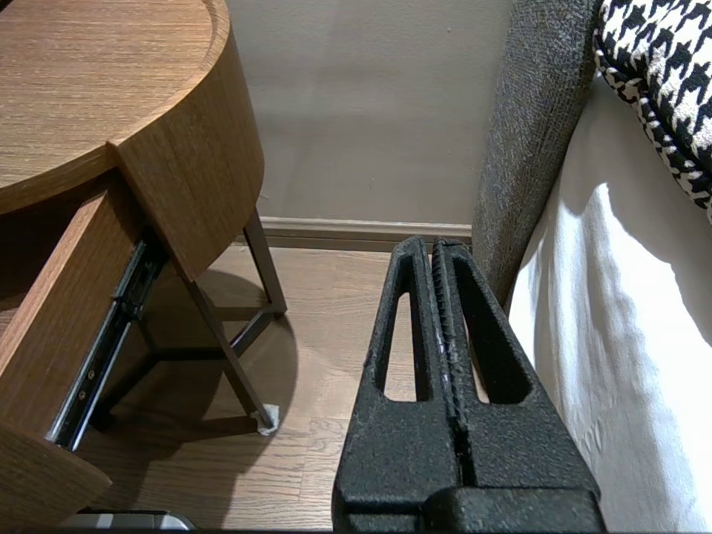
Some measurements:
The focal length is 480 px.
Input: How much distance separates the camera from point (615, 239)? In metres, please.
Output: 0.281 m
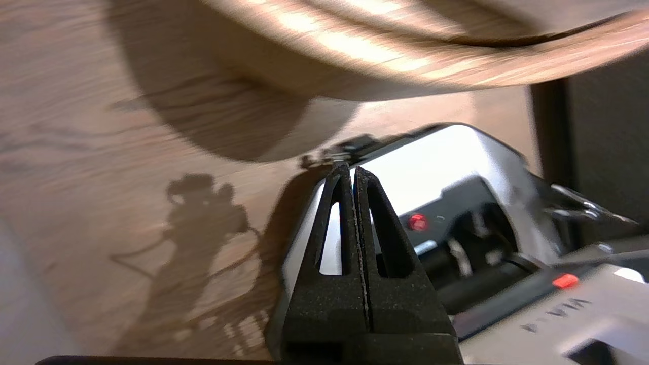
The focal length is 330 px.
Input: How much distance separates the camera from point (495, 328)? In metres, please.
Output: 0.307 m
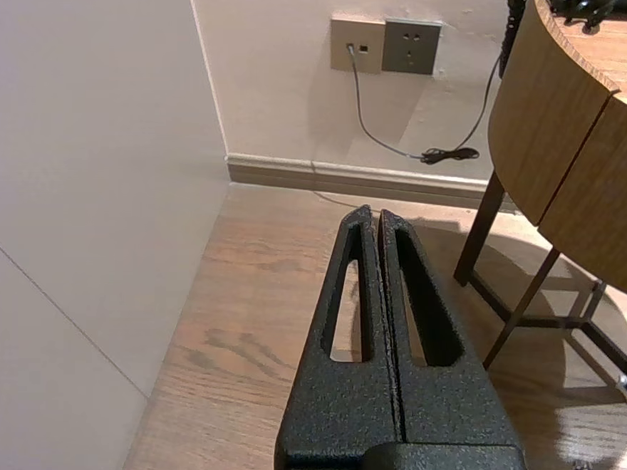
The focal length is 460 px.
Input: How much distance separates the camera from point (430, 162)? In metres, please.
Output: 0.870 m
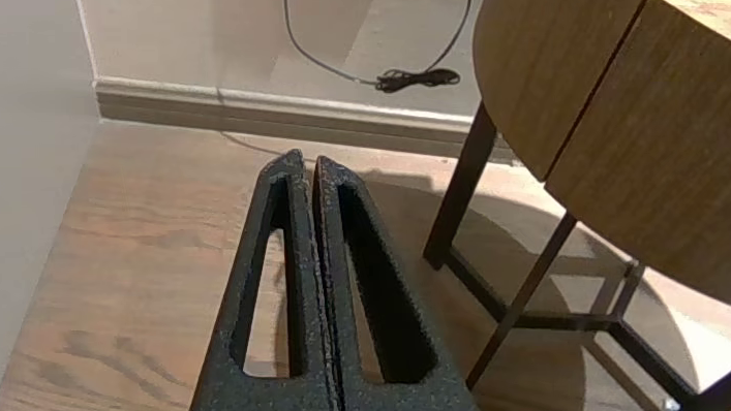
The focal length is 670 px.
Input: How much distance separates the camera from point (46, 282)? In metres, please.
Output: 0.808 m
